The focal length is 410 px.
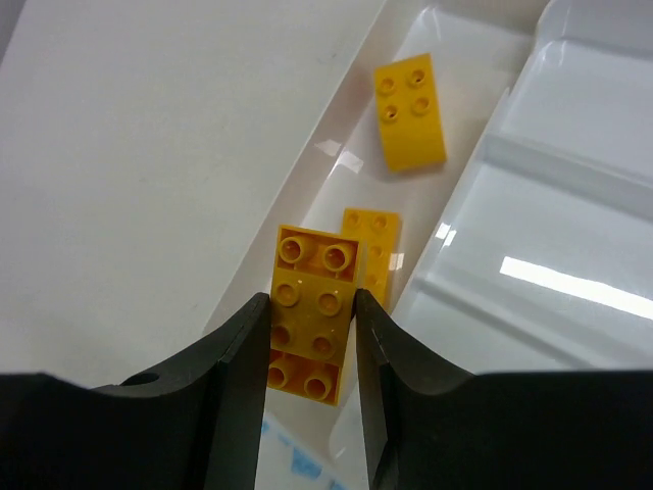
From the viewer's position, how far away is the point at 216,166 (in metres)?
0.298

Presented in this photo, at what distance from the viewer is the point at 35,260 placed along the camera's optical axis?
353mm

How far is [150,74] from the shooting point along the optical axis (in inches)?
13.39

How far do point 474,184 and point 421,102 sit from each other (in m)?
0.056

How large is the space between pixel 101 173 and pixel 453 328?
1.010 ft

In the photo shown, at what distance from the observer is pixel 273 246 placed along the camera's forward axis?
0.251m

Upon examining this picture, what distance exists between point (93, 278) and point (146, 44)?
20.6 cm

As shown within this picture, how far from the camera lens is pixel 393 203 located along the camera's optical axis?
0.245m

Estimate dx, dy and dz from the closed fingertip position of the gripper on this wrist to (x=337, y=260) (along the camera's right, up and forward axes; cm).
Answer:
(0.8, 1.5, -0.8)

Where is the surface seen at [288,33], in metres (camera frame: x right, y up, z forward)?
(-0.030, 0.159, 0.296)

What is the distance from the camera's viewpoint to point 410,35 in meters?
0.258

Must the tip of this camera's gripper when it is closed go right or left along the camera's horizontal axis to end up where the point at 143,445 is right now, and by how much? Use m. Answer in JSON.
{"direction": "left", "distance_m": 0.018}

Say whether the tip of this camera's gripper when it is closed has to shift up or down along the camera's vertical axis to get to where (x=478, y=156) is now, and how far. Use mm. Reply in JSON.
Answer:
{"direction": "up", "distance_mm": 66}

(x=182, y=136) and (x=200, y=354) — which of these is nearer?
(x=200, y=354)

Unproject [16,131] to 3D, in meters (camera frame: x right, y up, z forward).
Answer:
(-0.308, 0.115, 0.394)

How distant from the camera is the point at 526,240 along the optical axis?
0.702ft

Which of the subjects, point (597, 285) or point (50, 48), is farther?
point (50, 48)

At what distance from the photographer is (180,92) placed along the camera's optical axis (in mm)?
325

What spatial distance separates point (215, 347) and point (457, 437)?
0.066 meters

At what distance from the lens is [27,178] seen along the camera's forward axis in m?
0.376

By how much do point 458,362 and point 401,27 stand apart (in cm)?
20.7

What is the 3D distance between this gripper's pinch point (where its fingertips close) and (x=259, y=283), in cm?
11.7

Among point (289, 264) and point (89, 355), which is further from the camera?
point (89, 355)

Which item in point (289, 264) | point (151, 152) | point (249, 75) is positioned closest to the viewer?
point (289, 264)

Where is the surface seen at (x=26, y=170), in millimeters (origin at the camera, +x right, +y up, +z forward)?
(-287, 73, 378)

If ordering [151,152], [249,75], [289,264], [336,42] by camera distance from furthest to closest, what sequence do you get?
[151,152]
[249,75]
[336,42]
[289,264]

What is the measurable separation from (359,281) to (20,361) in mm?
344
